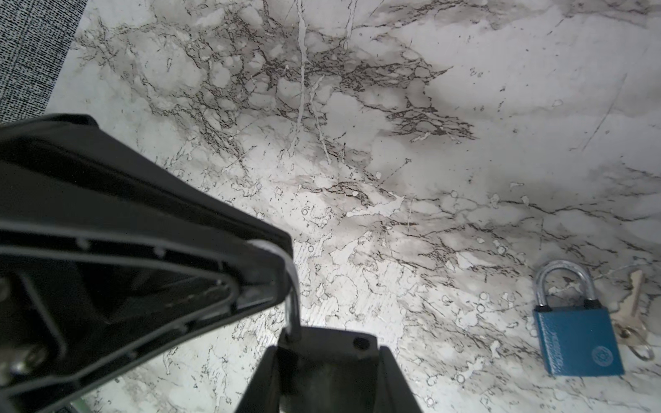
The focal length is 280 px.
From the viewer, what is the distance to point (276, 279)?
0.08 m

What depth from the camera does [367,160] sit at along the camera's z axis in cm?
23.5

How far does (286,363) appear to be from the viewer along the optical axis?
0.09m

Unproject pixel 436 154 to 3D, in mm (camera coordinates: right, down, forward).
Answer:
(82, -38, 216)

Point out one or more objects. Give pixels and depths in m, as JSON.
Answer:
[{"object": "shackle", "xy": [293, 305], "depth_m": 0.092}, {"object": "black padlock", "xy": [328, 380], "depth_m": 0.084}]

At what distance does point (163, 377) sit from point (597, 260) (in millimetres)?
371

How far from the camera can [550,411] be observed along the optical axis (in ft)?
0.57

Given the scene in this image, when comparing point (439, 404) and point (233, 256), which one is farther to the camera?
point (439, 404)

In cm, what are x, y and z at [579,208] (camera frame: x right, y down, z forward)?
(16.3, 0.1, 18.2)

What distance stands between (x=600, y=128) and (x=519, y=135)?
4.6 centimetres

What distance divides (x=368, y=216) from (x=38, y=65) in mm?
566

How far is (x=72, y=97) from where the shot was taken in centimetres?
39.0

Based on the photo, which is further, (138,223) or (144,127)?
(144,127)

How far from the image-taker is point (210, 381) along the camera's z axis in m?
0.26

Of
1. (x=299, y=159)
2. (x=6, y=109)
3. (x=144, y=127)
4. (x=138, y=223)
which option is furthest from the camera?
(x=6, y=109)

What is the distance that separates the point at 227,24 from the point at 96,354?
0.32 metres

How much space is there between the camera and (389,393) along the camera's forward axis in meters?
0.07

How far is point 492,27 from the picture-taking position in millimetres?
213
